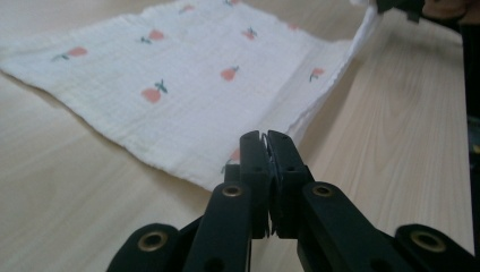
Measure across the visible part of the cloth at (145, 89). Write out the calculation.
Actual size ≈ 25.9 cm
Edge pixels: (22, 80), (319, 102)
Size in the image = sqrt((319 - 22)^2 + (102 - 80)^2) = 298 px
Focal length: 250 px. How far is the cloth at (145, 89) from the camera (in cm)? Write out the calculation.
Depth = focal length * actual size / size in the image = 250 * 25.9 / 298 = 21.7 cm
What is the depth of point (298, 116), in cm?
22.5
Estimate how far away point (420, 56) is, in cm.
35.0
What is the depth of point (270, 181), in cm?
7.8
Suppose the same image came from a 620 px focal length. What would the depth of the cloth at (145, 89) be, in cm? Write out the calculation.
Depth = focal length * actual size / size in the image = 620 * 25.9 / 298 = 53.9 cm
